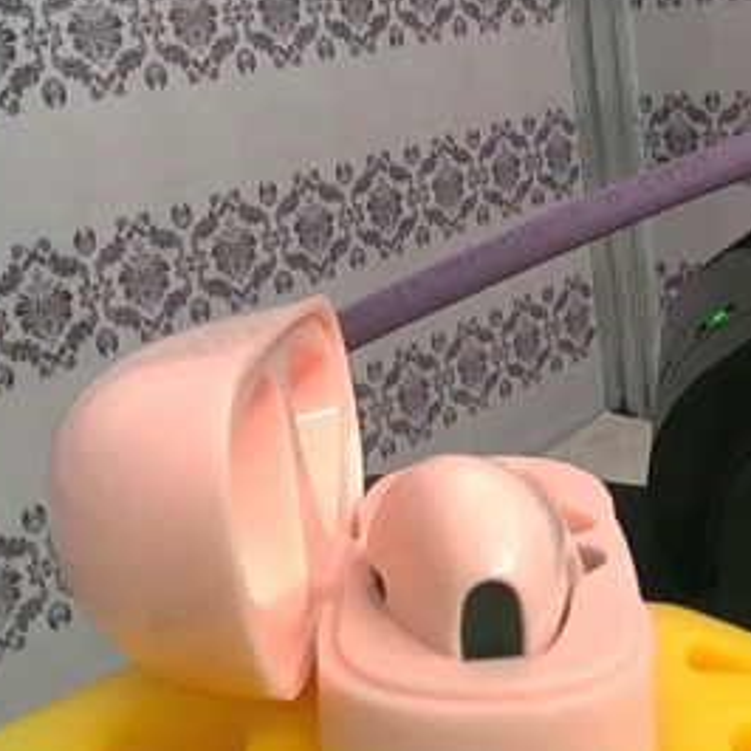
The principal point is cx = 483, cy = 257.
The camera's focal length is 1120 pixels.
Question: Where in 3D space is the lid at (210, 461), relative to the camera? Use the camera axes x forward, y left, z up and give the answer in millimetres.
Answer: [65, 16, -12]

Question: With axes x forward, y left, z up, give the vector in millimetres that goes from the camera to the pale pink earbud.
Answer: [65, 1, -17]

